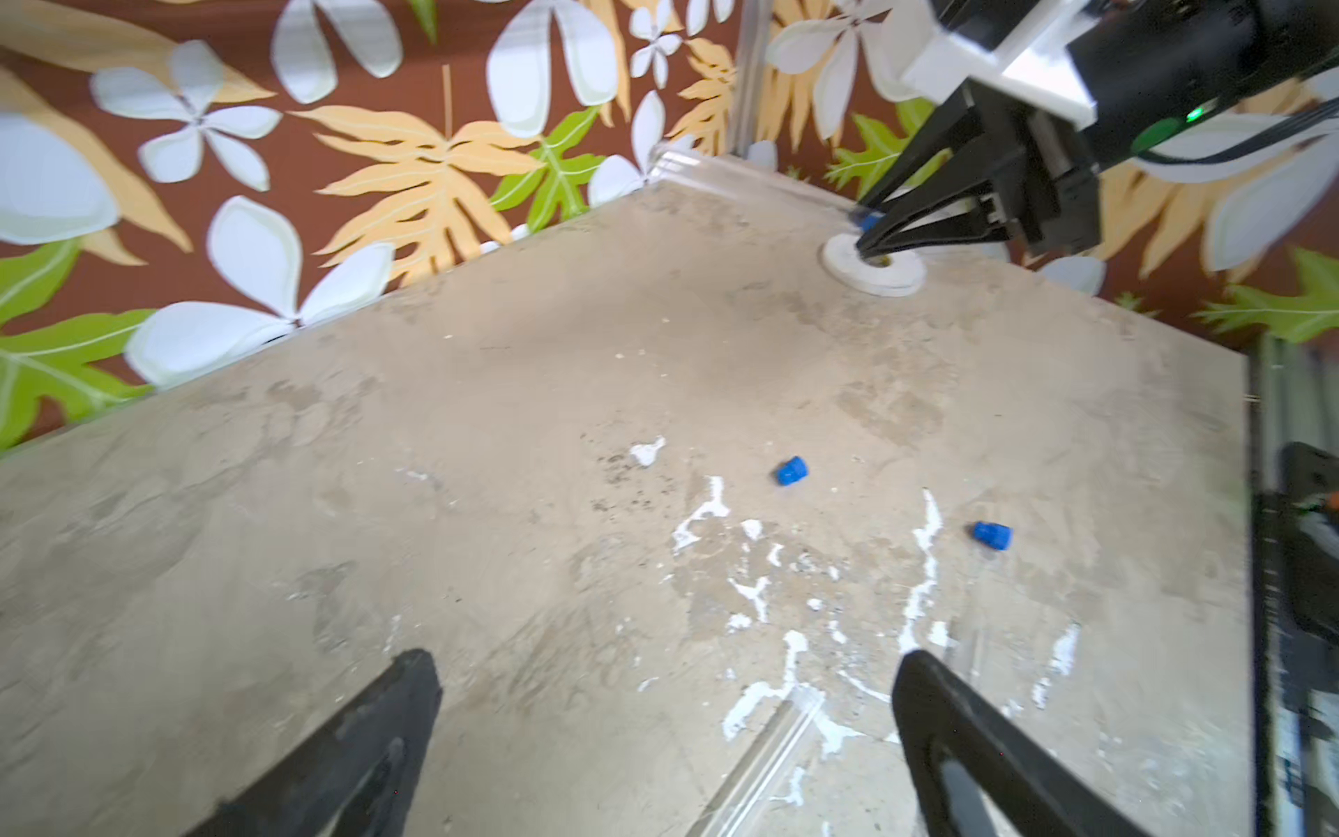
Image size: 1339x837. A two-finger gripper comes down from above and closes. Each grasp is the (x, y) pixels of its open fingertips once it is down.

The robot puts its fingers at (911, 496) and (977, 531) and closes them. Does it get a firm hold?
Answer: No

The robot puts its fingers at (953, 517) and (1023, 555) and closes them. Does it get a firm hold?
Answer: Yes

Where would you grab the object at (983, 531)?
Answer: [[976, 568], [997, 511]]

